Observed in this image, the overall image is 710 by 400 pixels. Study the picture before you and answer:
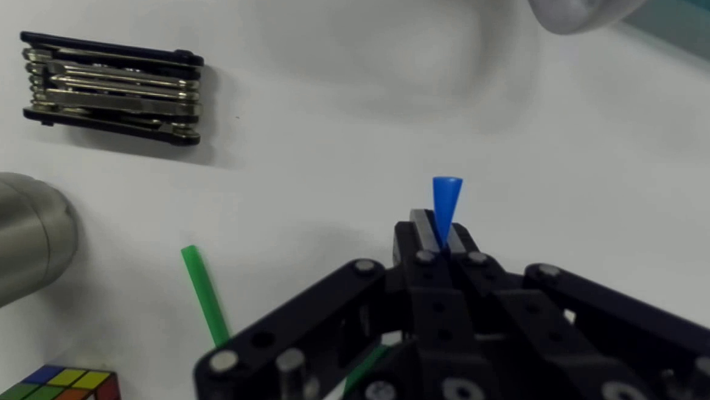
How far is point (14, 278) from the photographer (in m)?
0.201

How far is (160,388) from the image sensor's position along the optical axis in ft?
0.848

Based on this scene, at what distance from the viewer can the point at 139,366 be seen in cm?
25.7

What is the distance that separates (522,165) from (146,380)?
254 mm

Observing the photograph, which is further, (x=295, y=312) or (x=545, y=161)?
(x=545, y=161)

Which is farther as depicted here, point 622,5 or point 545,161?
point 545,161

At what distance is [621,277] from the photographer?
20.8 centimetres

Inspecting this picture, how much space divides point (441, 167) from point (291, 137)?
7.7 centimetres

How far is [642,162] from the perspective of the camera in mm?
195

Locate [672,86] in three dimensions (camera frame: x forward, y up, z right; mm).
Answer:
(186, 50, 138)

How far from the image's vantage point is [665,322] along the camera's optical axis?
0.103m

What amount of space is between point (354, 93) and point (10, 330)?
270 millimetres

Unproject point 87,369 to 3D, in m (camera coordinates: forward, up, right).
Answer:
(0.262, -0.109, -0.172)

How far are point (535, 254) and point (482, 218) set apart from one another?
0.102 feet

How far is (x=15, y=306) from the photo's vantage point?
0.850ft

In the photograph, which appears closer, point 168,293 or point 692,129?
point 692,129

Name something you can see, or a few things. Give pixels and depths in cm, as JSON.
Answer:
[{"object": "upright steel bottle", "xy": [8, 240], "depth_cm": 19.5}, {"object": "puzzle cube", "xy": [68, 392], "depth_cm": 23.9}, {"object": "blue straw", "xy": [446, 191], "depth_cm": 15.1}, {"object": "green straw", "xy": [205, 295], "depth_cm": 23.5}]

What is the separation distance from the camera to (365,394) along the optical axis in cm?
7.6
